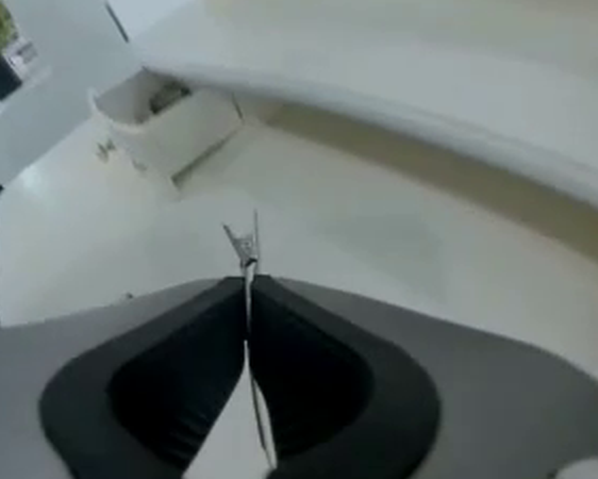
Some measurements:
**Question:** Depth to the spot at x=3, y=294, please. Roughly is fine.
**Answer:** 263 millimeters.

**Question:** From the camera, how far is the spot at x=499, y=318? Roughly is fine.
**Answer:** 167 millimeters.

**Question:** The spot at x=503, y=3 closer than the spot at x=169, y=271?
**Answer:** Yes.

